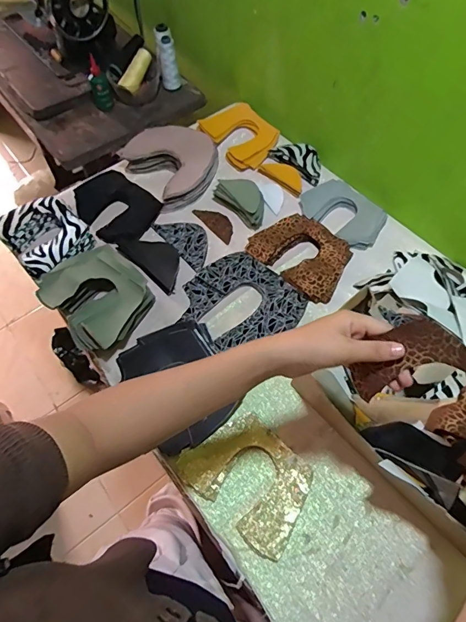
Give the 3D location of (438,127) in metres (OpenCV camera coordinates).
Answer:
(0.321, -0.286, 0.647)

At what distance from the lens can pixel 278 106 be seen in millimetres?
914

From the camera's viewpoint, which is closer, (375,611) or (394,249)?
(375,611)

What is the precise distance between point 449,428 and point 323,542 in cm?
21.6

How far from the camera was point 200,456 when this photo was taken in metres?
0.584

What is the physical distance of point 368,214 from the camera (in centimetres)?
77.3

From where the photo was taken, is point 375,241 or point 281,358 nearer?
point 281,358

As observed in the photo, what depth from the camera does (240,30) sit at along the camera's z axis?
0.850 m

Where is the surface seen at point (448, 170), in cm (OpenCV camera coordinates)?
(35.1, -23.0, 67.8)

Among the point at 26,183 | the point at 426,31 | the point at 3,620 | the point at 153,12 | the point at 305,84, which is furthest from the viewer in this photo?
the point at 26,183

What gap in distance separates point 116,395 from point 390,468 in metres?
0.309

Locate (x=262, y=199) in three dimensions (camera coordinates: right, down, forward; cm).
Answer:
(5.6, -20.9, 78.2)

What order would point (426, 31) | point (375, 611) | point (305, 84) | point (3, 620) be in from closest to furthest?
point (3, 620), point (375, 611), point (426, 31), point (305, 84)

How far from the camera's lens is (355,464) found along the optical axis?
588 millimetres

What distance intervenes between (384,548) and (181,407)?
0.355 meters

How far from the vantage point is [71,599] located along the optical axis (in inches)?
9.71

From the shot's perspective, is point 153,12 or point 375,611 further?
point 153,12

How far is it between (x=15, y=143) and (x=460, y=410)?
86.96 inches

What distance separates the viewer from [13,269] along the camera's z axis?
1650 millimetres

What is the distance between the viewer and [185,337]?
67.0cm

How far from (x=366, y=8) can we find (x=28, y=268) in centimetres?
68.0

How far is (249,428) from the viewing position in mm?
601

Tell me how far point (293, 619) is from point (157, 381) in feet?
1.160
